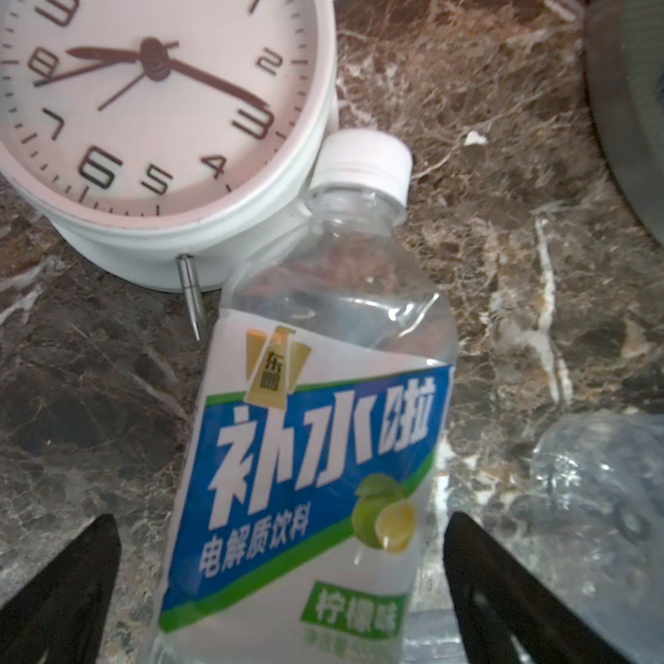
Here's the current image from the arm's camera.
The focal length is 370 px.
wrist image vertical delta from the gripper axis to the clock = 3.5 in up.
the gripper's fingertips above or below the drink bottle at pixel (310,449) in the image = Below.
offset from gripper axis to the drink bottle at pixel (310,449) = 0.3 in to the right, 1.0 in up.
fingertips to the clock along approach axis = 2.3 in.
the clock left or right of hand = Left.
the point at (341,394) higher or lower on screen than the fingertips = Higher.
